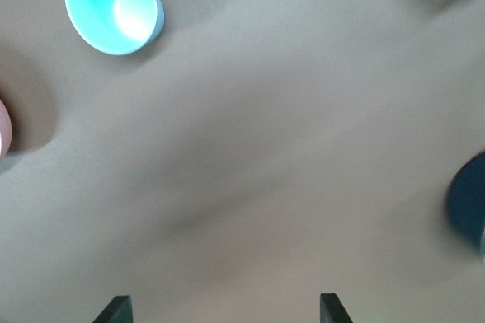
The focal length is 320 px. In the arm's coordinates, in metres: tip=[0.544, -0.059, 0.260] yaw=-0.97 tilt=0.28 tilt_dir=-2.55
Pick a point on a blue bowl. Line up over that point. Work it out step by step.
Blue bowl: pixel (117, 17)
Spot straight below the gripper: (237, 149)
Error right in the picture ~ -0.124 m
Error up in the picture ~ 0.150 m
Picture right, in the arm's axes = (cos(yaw), sin(yaw)) = (cos(-0.97), sin(-0.97)) = (0.565, -0.825)
Picture up, in the arm's axes = (-sin(yaw), cos(yaw)) = (0.825, 0.565)
Move = error right * picture right + error up * picture up = -0.124 * (0.565, -0.825) + 0.150 * (0.825, 0.565) = (0.054, 0.187) m
Target = tip + move = (0.544, -0.059) + (0.054, 0.187) = (0.598, 0.128) m
Distance to move = sqrt(0.054**2 + 0.187**2) = 0.195 m
Already lined up (within 0.02 m)? 0.195 >= 0.02, so no
